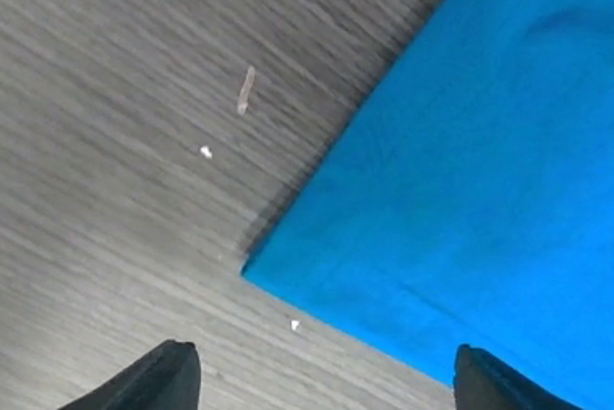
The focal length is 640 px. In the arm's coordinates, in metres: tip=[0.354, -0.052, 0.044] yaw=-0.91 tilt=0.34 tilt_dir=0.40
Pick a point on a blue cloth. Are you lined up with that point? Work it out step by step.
Blue cloth: pixel (593, 180)
Going straight down, the gripper lands at: (315, 291)
Offset right in the image ~ 0.072 m
Offset up in the image ~ 0.032 m
Image right, in the arm's axes = (cos(yaw), sin(yaw)) = (cos(-0.91), sin(-0.91)) = (0.614, -0.790)
Image up, in the arm's axes = (-sin(yaw), cos(yaw)) = (0.790, 0.614)
Move = offset right * image right + offset up * image up = 0.072 * (0.614, -0.790) + 0.032 * (0.790, 0.614) = (0.069, -0.037) m
Goal = tip + move = (0.354, -0.052) + (0.069, -0.037) = (0.423, -0.089) m
Distance to move = sqrt(0.069**2 + (-0.037)**2) = 0.078 m
Lined up (within 0.02 m)? 0.078 >= 0.02, so no
